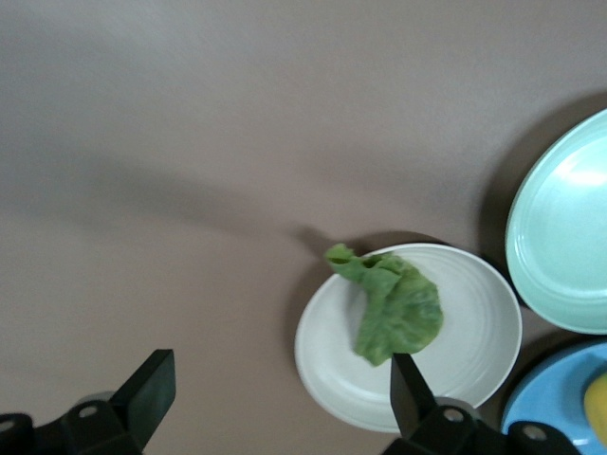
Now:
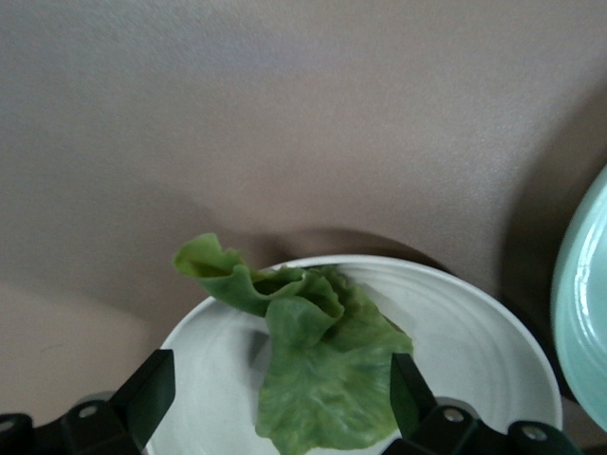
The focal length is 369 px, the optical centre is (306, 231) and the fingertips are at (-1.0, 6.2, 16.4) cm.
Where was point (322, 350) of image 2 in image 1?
[390, 297]
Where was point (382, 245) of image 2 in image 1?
[414, 236]
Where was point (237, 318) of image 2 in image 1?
[342, 285]
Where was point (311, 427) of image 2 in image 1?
[386, 344]
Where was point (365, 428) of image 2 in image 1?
[416, 340]
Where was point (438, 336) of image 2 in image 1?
[450, 282]
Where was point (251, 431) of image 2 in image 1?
[350, 353]
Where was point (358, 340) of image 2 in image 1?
[409, 289]
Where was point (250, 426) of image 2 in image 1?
[349, 350]
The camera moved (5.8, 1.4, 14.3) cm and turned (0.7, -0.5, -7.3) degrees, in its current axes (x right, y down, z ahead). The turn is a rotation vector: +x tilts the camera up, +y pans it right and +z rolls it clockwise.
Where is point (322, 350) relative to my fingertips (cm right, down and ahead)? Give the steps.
In image 1: (390, 297)
Lens distortion: small
Without the rotation = (390, 297) rotated by (-0.7, 0.5, 7.3) degrees = (384, 312)
Shift in x = 384 − 322 = 62 px
Pixels from centre = 384 − 306 = 78 px
Depth = (focal length × move right − pixels from centre × move ahead) / shift = (369 × 5.8 − 78 × 14.3) / 62 = (2140.2 − 1115.4) / 62 = 1024.8 / 62 = 16.5 cm
Right of the camera = (x − centre x) × depth / focal length = (322 − 306) × 16.5 / 369 = 0.7 cm
Down from the camera = (y − centre y) × depth / focal length = (350 − 231) × 16.5 / 369 = 5.3 cm
From the fingertips = (right, down, depth) − fingertips = (0.7, 5.3, 16.5) − (-1.0, 6.2, 16.4) = (1.7, -0.9, 0.1) cm
Is that point where the fingertips would close? yes
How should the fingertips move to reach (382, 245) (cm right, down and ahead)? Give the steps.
In image 1: (414, 236)
Lens distortion: small
Without the rotation = (414, 236) rotated by (-0.7, 0.5, 7.3) degrees = (416, 254)
Shift in x = 416 − 382 = 34 px
Pixels from centre = 416 − 306 = 110 px
Depth = (focal length × move right − pixels from centre × move ahead) / shift = (369 × 5.8 − 110 × 14.3) / 34 = (2140.2 − 1573) / 34 = 567.2 / 34 = 16.7 cm
Right of the camera = (x − centre x) × depth / focal length = (382 − 306) × 16.7 / 369 = 3.4 cm
Down from the camera = (y − centre y) × depth / focal length = (245 − 231) × 16.7 / 369 = 0.6 cm
From the fingertips = (right, down, depth) − fingertips = (3.4, 0.6, 16.7) − (-1.0, 6.2, 16.4) = (4.4, -5.6, 0.3) cm
Is that point where the fingertips would close? no
